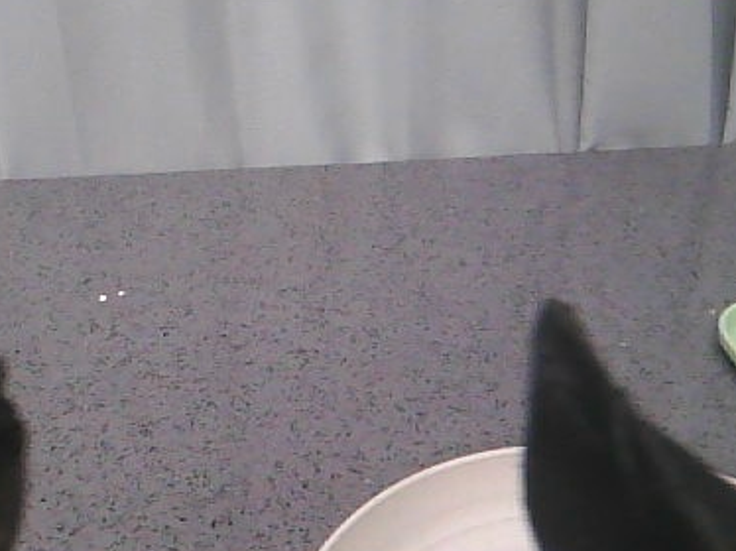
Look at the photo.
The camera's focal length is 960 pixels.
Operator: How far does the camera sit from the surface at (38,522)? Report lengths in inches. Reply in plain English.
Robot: The photo places the surface at (38,522) at a depth of 16.3 inches.
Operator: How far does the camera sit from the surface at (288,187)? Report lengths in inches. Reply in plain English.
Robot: The photo places the surface at (288,187) at a depth of 28.0 inches.
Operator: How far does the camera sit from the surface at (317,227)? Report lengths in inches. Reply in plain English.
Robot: The photo places the surface at (317,227) at a depth of 25.8 inches.
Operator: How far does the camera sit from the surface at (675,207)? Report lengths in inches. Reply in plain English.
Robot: The photo places the surface at (675,207) at a depth of 26.6 inches.
